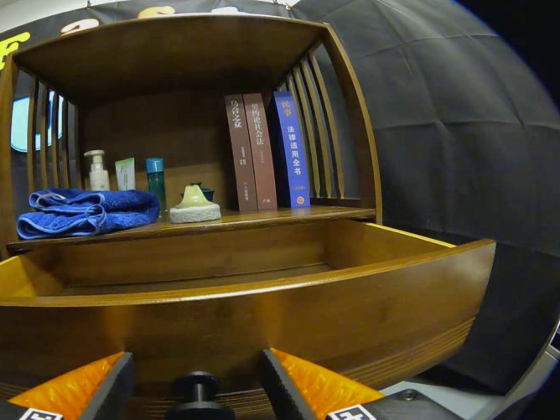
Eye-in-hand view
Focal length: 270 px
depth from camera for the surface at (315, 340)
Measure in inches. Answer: Close to 5.5 in.
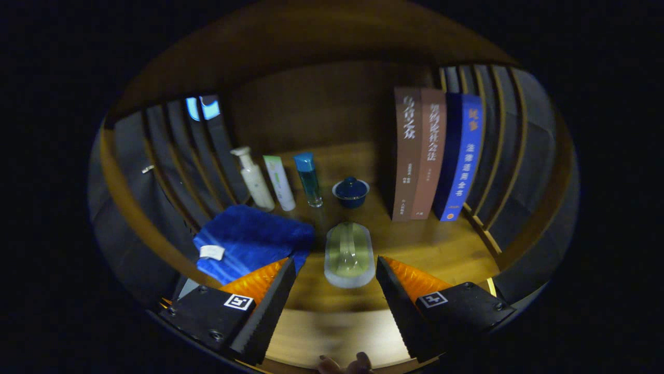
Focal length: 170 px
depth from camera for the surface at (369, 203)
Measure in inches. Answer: Close to 14.3 in.
